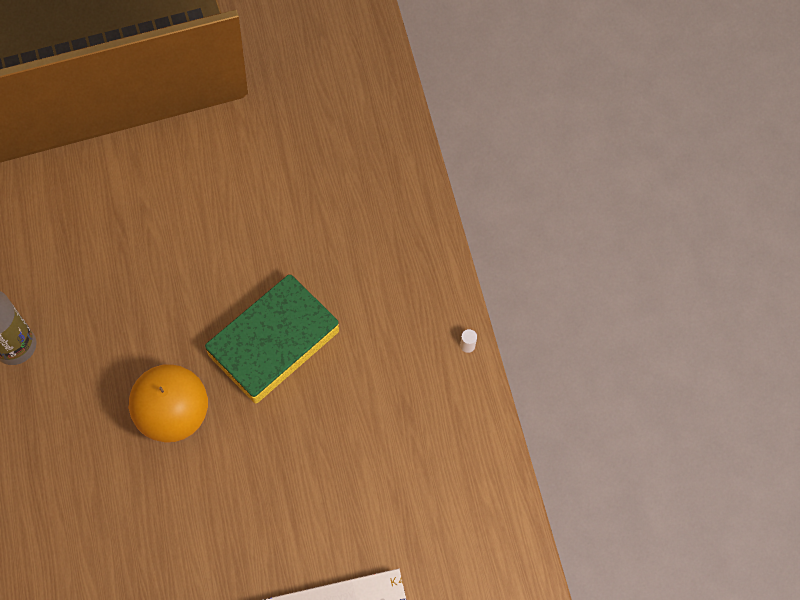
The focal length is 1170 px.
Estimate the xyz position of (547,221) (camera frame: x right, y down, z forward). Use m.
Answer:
(0.256, -0.136, 2.031)

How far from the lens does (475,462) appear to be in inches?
44.79

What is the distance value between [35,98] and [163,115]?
0.545 ft

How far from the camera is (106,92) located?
1177 millimetres

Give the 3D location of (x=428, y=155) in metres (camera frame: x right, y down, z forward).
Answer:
(0.031, -0.157, 1.275)

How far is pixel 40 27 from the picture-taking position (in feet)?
4.33

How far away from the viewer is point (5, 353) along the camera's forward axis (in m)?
1.14

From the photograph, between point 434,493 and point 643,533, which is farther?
point 643,533

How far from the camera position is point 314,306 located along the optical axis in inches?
46.15

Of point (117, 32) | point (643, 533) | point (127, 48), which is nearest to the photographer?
point (127, 48)

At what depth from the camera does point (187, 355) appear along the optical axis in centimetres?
117.7

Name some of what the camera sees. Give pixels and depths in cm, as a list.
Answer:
- cap [468, 340]: 116.2 cm

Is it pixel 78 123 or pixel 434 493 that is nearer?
pixel 434 493

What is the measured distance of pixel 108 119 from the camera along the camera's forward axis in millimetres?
1241

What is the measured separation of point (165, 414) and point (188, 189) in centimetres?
28.0

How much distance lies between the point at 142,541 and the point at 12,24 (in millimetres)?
612

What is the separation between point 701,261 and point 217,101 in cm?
102.8

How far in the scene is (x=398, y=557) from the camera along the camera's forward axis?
3.607 ft
